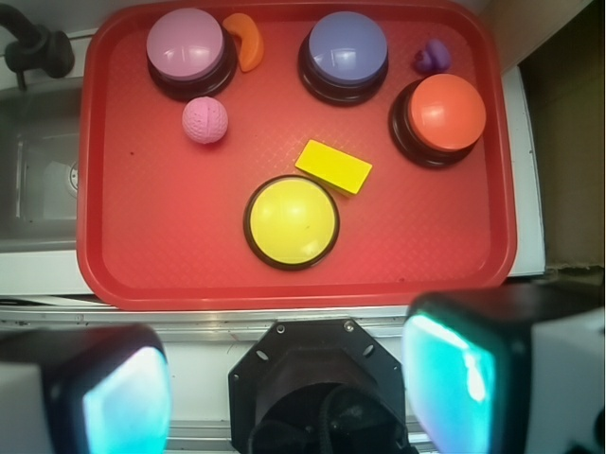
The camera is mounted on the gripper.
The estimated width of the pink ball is 40 mm.
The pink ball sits 270 mm from the camera.
